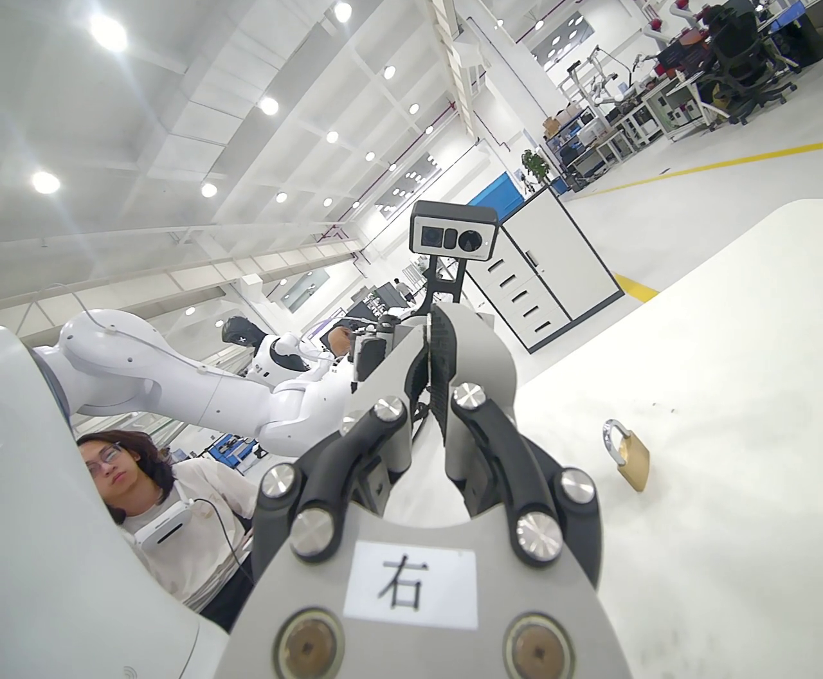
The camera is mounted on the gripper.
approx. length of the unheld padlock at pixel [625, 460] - 65mm
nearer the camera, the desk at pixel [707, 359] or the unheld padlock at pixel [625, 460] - the unheld padlock
